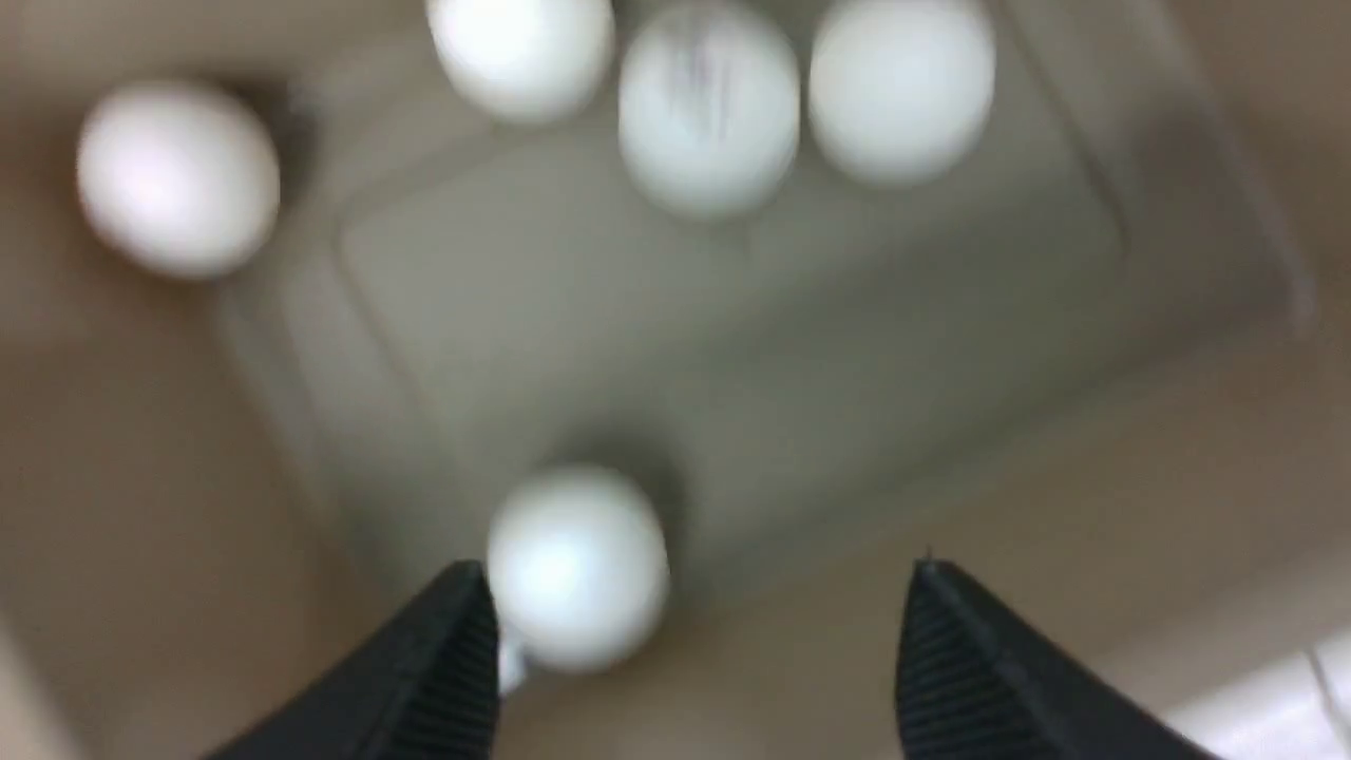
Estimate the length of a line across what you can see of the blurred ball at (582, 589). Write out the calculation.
Real span: about 4.4 cm
Endpoints: (558, 468), (599, 672)
Span in the image = sqrt((599 - 558)^2 + (672 - 468)^2) = 208 px
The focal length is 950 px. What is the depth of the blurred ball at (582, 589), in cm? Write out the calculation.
Depth = focal length * real span / span in the image = 950 * 4.4 / 208 = 20.1 cm
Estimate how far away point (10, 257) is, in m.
0.169
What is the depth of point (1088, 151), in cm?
23.0
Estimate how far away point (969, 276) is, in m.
0.227
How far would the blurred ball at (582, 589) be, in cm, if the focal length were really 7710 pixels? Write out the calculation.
Depth = focal length * real span / span in the image = 7710 * 4.4 / 208 = 163.1 cm
